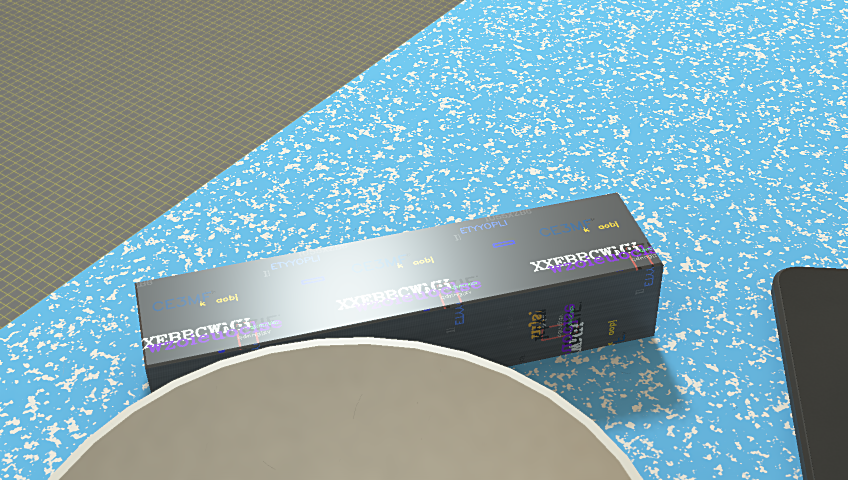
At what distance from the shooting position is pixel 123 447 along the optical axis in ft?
1.20

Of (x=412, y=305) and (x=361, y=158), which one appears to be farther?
(x=361, y=158)

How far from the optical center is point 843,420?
416mm

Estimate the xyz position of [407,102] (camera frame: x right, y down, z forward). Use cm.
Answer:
(-0.8, -6.6, 58.7)

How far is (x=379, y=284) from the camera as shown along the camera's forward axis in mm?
432

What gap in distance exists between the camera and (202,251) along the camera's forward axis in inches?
19.92

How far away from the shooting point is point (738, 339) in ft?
1.50

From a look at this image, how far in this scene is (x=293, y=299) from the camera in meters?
0.43

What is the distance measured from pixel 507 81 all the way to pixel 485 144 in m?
0.05

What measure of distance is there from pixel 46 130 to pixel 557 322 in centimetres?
139.2

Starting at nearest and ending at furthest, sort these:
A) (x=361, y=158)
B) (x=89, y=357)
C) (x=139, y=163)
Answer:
(x=89, y=357)
(x=361, y=158)
(x=139, y=163)

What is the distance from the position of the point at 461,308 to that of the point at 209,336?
87 millimetres

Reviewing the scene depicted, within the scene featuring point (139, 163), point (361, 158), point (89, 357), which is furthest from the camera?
point (139, 163)

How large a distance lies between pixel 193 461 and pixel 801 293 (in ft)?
0.78

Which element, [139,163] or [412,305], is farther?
[139,163]

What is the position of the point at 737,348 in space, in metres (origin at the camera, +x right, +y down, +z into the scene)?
(0.117, 0.040, 0.455)

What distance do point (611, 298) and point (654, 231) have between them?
0.252ft

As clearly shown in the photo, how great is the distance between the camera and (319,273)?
437 millimetres

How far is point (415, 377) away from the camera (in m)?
0.39

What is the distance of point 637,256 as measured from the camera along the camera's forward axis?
0.44m

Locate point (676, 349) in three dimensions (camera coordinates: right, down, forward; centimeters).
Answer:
(9.4, 4.1, 45.6)

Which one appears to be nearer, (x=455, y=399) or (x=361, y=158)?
(x=455, y=399)
